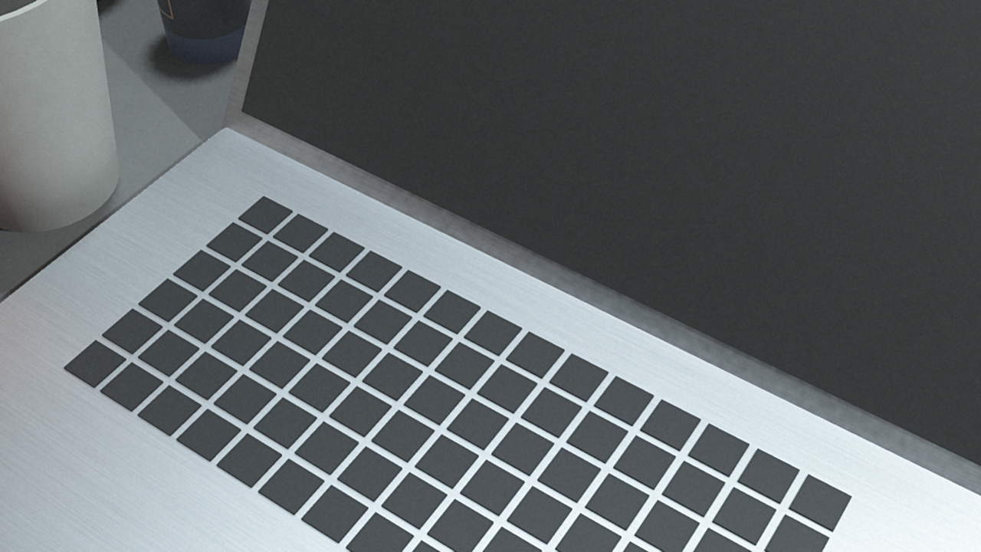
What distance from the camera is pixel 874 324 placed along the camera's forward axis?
16.14 inches

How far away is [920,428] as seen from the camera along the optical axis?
40.8 cm

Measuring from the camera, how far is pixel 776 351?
42.8 centimetres

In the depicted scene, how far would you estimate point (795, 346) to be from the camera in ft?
1.392

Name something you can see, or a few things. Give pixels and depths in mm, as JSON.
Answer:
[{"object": "laptop", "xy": [529, 292], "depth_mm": 465}]

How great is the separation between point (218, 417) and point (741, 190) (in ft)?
0.668

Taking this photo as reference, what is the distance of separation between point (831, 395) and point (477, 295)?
13.7 cm

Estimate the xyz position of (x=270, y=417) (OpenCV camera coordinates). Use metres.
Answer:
(-0.078, 0.050, 0.423)

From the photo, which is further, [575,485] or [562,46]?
[562,46]

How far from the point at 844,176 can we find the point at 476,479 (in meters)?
0.164

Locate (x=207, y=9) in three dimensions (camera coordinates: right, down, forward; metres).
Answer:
(-0.134, -0.126, 0.560)

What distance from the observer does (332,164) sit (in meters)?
0.508

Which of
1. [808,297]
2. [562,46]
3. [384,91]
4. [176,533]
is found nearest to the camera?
[176,533]

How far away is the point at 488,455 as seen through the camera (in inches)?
16.28

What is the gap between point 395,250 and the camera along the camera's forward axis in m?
0.480

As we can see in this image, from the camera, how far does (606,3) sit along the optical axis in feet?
1.437

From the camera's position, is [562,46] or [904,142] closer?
[904,142]

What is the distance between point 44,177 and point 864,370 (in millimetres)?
326
